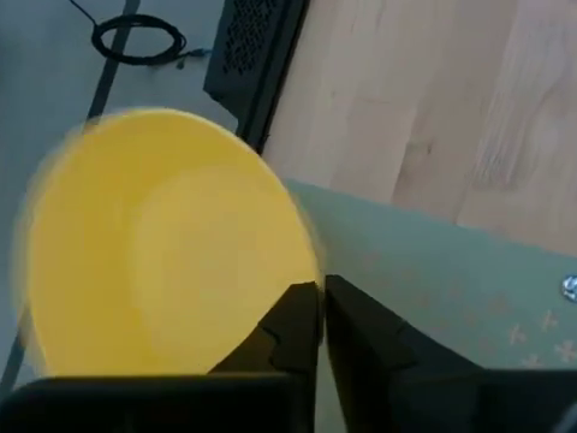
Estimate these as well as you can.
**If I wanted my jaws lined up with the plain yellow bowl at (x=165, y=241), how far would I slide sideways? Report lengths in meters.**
0.058 m left

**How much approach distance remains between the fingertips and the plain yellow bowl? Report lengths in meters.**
about 0.052 m

